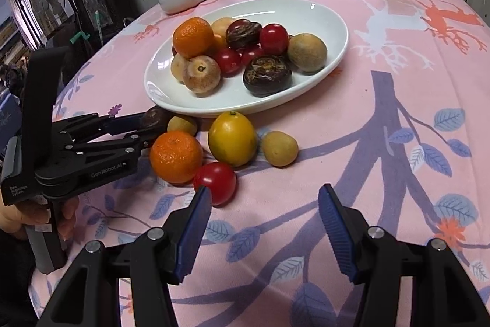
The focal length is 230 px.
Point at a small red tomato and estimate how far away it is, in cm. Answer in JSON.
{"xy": [216, 182], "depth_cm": 15.3}
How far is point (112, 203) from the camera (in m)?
0.18
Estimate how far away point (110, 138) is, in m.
0.23
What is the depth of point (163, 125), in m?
0.21
